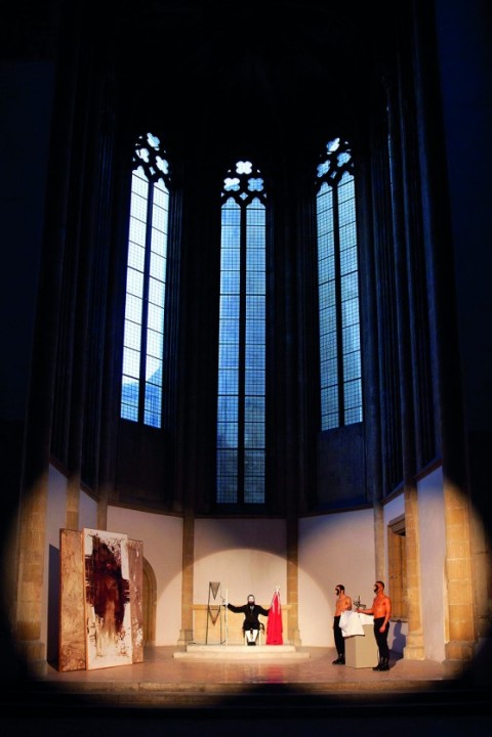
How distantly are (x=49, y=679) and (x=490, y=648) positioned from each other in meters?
6.27

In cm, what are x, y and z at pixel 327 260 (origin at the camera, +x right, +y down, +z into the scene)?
(225, -299, 2303)

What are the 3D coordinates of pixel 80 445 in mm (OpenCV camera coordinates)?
(-3266, 1527, 16453)

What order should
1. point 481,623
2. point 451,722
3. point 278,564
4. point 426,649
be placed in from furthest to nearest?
1. point 278,564
2. point 426,649
3. point 481,623
4. point 451,722

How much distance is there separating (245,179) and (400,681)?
657 inches

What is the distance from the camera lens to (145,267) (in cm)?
2238

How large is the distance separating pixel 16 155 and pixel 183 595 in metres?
11.8

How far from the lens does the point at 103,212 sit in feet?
65.5

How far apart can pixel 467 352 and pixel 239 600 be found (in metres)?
10.8

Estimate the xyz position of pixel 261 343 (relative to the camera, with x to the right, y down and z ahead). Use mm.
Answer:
(447, -706, 23438)

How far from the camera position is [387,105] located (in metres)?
19.3

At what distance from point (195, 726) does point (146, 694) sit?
143cm

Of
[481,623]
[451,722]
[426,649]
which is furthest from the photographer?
[426,649]

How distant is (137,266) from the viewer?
22141mm

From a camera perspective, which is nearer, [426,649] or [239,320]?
[426,649]

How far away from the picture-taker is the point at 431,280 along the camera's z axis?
14.1m

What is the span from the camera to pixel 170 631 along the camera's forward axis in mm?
20406

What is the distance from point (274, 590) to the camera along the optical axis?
21281mm

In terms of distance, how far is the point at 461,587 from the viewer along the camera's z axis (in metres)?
12.6

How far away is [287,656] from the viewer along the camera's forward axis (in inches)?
625

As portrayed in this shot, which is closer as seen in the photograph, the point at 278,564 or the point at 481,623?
the point at 481,623

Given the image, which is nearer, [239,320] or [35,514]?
[35,514]

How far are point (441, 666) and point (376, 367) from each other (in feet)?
27.0
